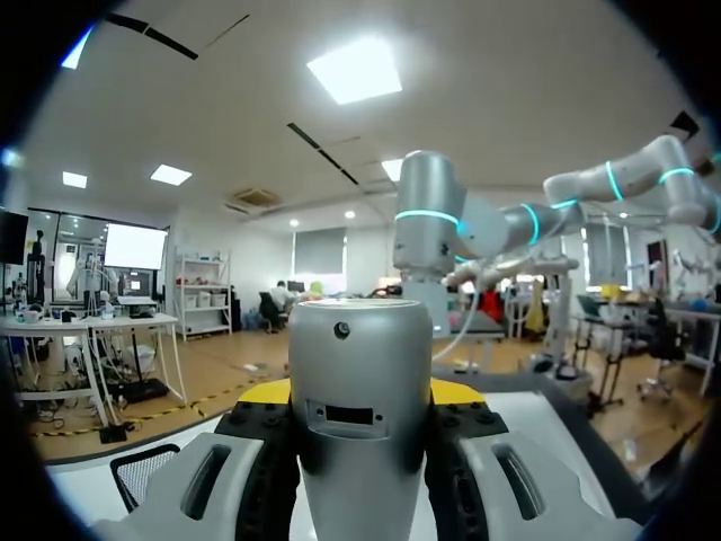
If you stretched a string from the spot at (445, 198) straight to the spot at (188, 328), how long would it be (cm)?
Estimated: 461.7 cm.
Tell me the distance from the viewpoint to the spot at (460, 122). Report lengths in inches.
It's 75.8 in away.
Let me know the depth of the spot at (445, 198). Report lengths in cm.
31.9 cm, roughly.
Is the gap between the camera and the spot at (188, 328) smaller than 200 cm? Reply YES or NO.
NO
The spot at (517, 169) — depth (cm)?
261.7 cm or so.
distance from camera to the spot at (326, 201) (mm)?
Estimated at 4191 mm.
